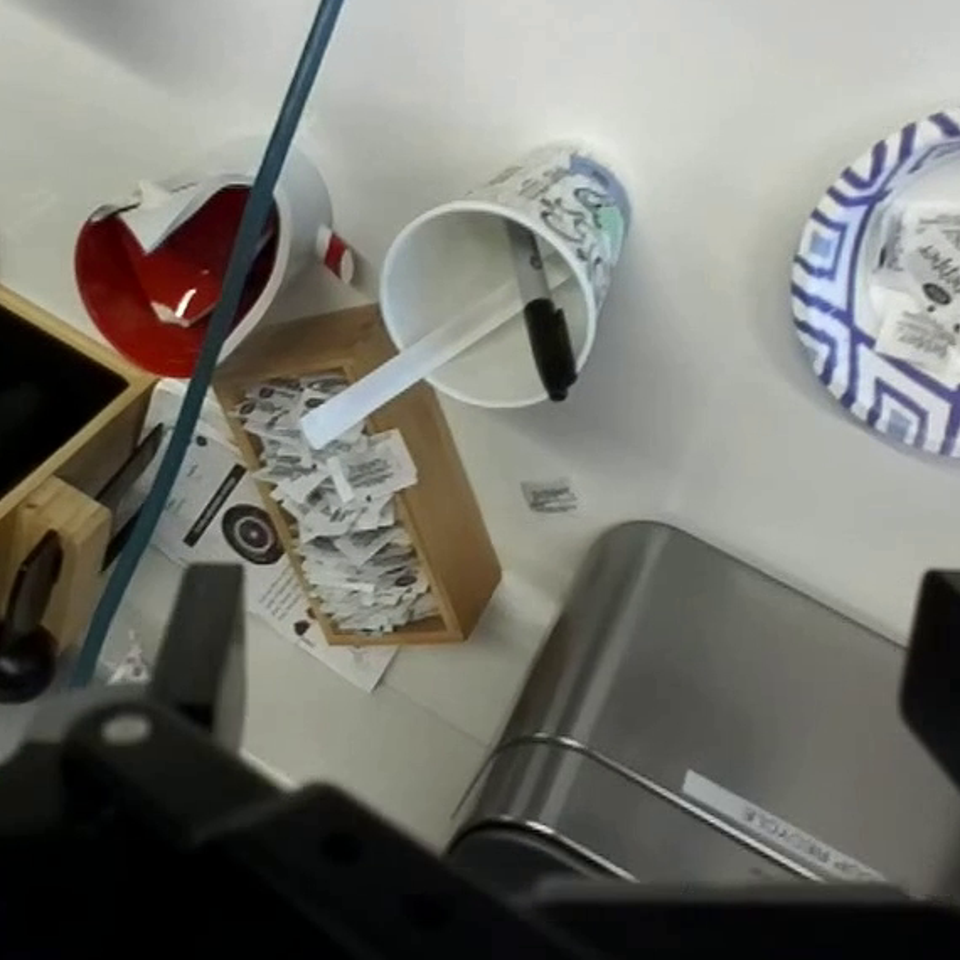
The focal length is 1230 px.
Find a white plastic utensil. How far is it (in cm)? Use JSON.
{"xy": [499, 310], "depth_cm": 50.3}
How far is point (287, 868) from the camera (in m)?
0.089
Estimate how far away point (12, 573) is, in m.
0.652
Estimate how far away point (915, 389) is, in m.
0.517
